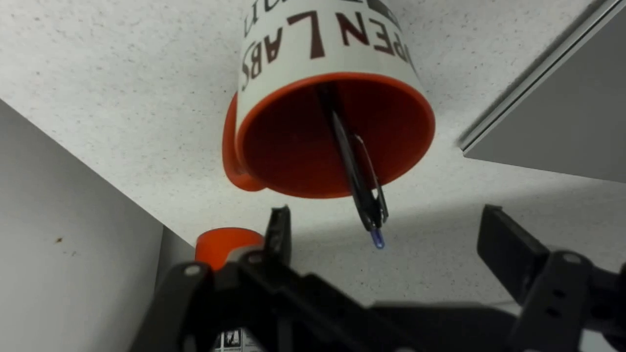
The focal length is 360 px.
camera range to the surface at (486,327) - 3.5 inches.
the dark pen at (354,165) to the surface at (99,202) dist - 13.1 inches.
front-most of the dark pen at (354,165), the surface at (147,63) - The dark pen at (354,165).
the surface at (547,319) to the surface at (537,231) straight line - 16.6 inches.
the surface at (99,202) depth value - 15.3 inches.
